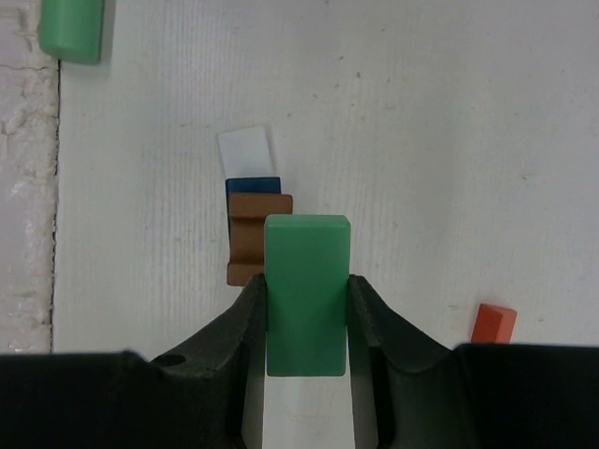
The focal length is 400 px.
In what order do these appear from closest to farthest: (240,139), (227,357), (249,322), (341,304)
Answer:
1. (227,357)
2. (249,322)
3. (341,304)
4. (240,139)

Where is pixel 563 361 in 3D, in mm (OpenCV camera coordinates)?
(23, 12, 33)

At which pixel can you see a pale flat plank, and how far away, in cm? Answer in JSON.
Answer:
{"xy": [249, 151], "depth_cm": 24.9}

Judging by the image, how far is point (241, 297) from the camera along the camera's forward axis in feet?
0.38

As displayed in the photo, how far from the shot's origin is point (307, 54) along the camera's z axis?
25.2cm

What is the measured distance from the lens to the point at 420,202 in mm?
260

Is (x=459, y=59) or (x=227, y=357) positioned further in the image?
(x=459, y=59)

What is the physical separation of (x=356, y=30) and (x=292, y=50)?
0.04 metres

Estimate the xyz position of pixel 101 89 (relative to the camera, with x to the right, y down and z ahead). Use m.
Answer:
(-0.122, -0.083, 0.248)

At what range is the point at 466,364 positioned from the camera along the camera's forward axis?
37mm

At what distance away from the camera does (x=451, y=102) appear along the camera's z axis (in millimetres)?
258

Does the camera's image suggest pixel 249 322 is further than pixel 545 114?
No

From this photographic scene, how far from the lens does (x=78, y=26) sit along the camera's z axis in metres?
0.22

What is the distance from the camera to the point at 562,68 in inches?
10.20

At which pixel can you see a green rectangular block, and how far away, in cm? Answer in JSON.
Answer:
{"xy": [306, 250], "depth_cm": 13.2}

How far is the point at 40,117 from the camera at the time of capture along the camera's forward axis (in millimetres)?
243

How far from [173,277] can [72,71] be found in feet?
0.46

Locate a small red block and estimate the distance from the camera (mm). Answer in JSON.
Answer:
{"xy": [493, 323], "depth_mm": 257}

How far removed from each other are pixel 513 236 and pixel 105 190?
26.8 cm

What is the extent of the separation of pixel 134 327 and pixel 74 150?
11.7cm
